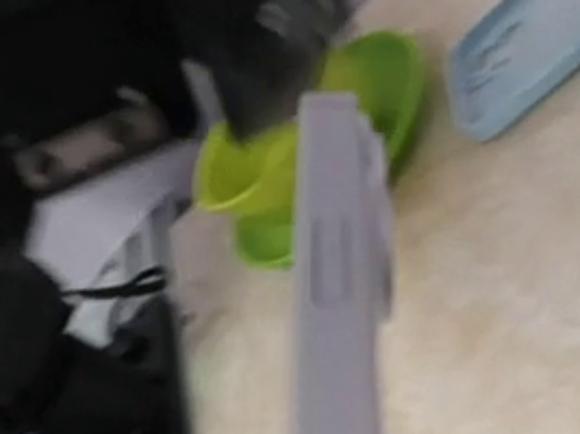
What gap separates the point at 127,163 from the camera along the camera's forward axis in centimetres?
26.3

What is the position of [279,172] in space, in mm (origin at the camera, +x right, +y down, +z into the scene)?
(-5, -22, 539)

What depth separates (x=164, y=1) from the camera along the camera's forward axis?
25.5 cm

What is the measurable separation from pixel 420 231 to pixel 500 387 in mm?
118

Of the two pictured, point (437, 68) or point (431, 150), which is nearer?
point (431, 150)

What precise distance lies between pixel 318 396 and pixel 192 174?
71.3 cm

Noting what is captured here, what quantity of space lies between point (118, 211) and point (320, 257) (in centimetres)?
72.4

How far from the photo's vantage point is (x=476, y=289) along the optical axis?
45.6 centimetres

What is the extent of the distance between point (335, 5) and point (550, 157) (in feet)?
0.976

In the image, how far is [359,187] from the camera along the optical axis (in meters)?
0.125

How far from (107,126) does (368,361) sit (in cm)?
17.5

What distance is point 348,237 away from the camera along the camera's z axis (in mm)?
114

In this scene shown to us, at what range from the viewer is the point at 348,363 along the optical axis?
96 mm

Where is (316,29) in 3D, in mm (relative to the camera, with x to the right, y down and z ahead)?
(4, -33, 191)

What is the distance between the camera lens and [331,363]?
3.77 inches

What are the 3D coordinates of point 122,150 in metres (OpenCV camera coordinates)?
(-0.039, -0.016, 0.260)

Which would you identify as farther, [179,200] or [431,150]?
[179,200]

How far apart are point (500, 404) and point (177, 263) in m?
0.353

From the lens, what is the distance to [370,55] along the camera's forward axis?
62.0 cm

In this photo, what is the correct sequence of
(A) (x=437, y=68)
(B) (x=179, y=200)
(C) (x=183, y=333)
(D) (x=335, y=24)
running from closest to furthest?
1. (D) (x=335, y=24)
2. (A) (x=437, y=68)
3. (C) (x=183, y=333)
4. (B) (x=179, y=200)

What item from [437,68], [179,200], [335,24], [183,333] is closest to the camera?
[335,24]

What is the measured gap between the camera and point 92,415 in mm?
588
